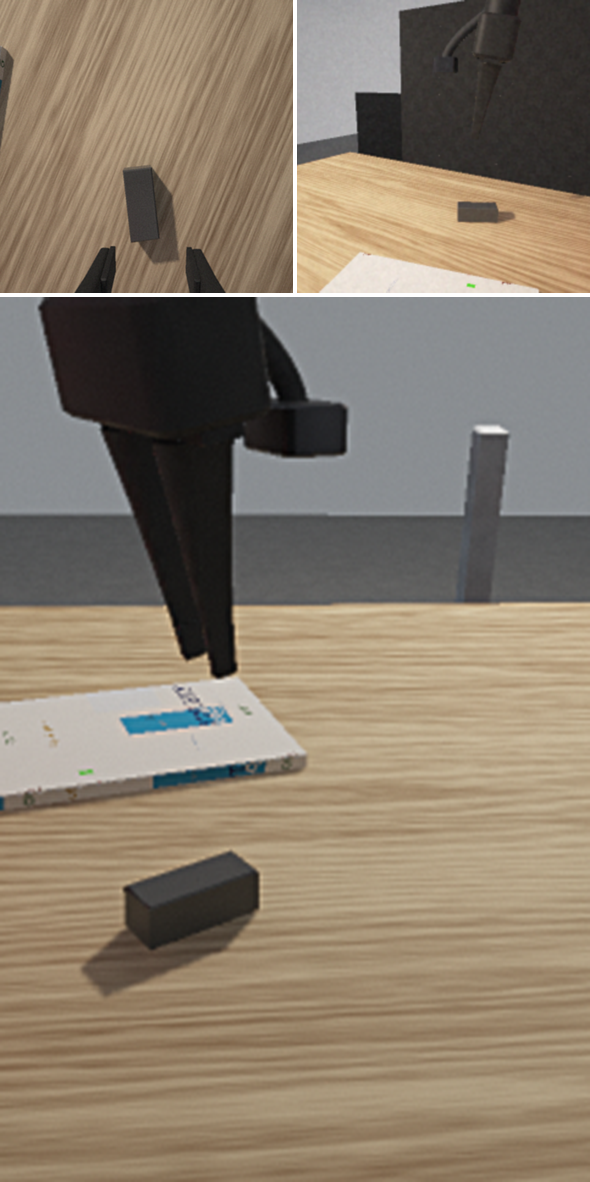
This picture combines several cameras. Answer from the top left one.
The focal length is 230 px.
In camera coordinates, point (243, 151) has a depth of 9.7 in.
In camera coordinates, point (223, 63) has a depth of 9.6 in.
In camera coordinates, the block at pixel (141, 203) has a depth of 8.4 in.
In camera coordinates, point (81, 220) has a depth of 9.4 in.
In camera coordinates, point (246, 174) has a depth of 9.7 in.
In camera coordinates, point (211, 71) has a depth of 9.6 in.
